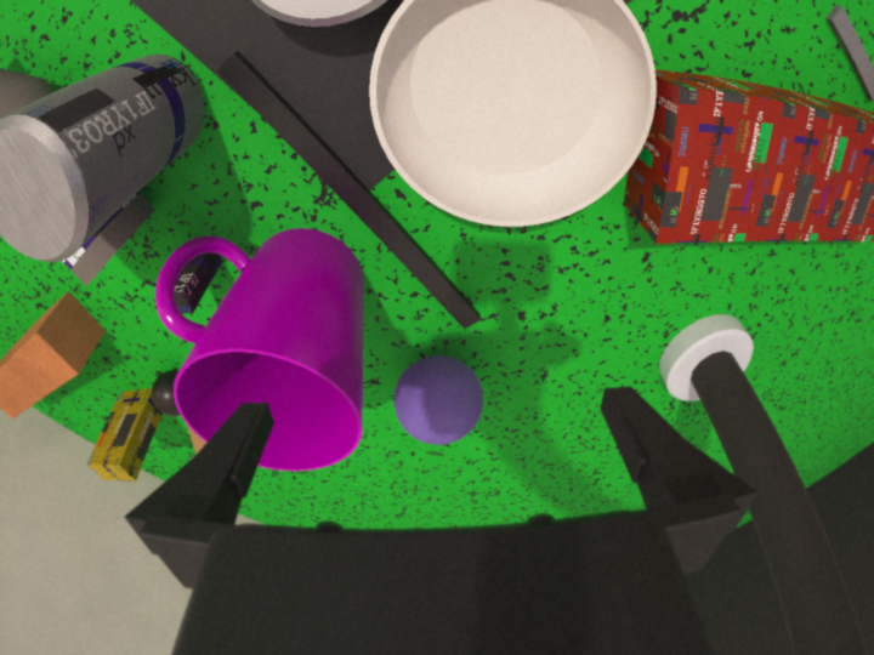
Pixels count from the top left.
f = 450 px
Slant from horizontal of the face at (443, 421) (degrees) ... 24
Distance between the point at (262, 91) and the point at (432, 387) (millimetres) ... 212
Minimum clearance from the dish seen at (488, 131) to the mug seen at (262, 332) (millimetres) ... 66
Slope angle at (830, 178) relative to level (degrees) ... 0
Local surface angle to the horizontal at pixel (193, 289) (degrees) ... 90
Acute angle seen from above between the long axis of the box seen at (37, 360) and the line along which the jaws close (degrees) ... 22
